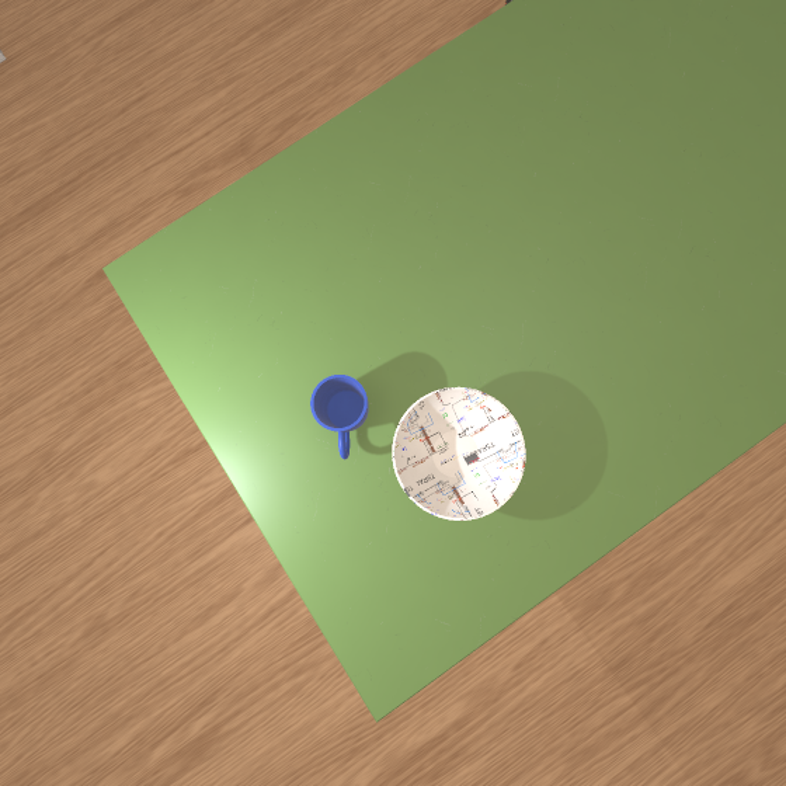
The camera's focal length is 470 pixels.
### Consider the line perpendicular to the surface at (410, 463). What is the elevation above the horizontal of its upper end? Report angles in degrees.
Approximately 46 degrees.

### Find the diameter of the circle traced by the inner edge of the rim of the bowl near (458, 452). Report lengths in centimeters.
Approximately 17.0 centimeters.

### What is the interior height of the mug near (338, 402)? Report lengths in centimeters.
Approximately 6.6 centimeters.

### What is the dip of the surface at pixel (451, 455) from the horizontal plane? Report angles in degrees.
Approximately 0 degrees.

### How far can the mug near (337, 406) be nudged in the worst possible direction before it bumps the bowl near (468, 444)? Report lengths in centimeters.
Approximately 4.6 centimeters.

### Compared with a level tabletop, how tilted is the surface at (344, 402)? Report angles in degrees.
Approximately 0 degrees.

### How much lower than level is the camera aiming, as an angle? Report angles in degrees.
Approximately 79 degrees.

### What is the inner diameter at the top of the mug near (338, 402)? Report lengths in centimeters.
Approximately 6.9 centimeters.

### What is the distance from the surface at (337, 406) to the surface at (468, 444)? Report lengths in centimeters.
Approximately 19.9 centimeters.

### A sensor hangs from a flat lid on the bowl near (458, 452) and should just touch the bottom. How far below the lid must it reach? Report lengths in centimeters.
Approximately 5.1 centimeters.

